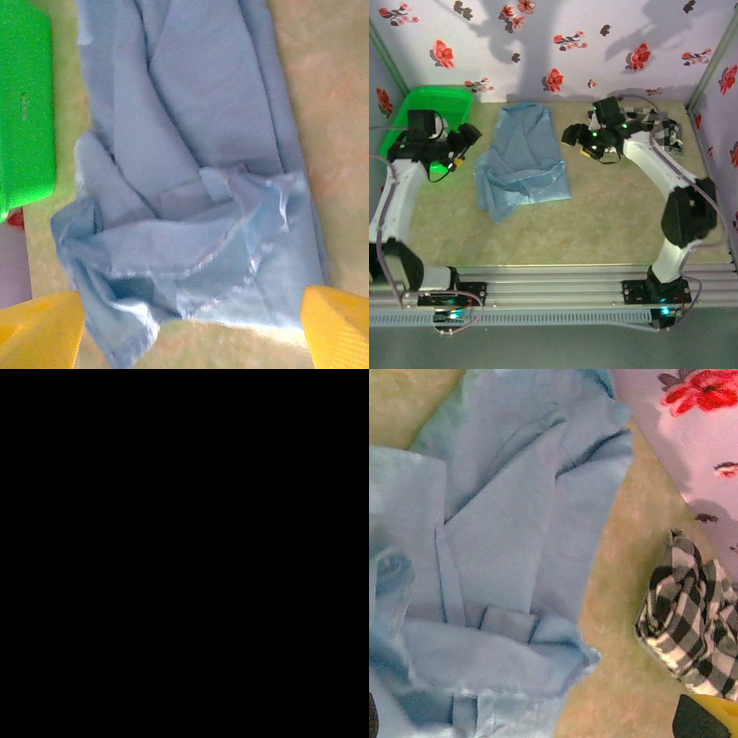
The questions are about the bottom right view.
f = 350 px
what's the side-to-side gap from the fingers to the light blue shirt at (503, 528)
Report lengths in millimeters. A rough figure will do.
22 to the left

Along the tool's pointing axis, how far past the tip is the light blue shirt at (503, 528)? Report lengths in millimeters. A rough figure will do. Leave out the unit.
247

